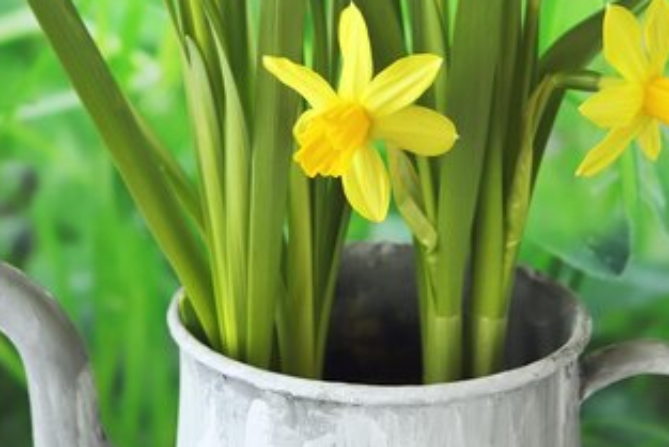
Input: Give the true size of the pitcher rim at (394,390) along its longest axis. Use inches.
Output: Around 3.7 in long.
